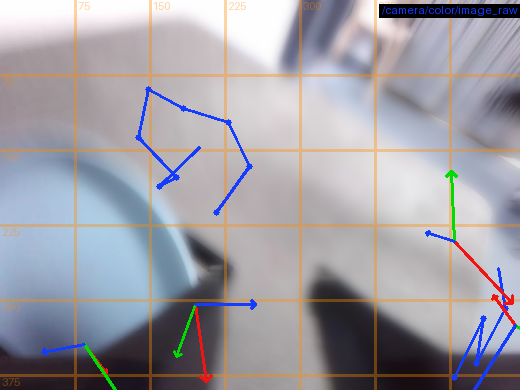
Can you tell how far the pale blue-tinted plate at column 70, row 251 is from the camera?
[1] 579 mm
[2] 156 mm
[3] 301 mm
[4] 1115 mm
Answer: 3
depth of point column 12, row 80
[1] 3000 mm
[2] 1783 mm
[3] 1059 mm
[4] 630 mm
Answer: 4
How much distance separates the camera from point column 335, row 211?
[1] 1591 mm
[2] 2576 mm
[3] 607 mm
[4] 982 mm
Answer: 3
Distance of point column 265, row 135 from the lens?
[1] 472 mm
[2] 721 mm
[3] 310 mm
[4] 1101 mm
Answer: 2
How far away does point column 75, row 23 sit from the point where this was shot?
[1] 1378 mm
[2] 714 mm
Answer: 2
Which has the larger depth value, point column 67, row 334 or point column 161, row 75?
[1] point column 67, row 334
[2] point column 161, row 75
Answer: 2
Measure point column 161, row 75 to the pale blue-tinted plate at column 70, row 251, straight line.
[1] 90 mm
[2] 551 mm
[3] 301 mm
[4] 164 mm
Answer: 2
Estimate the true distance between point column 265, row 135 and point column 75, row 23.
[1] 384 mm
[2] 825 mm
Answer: 1
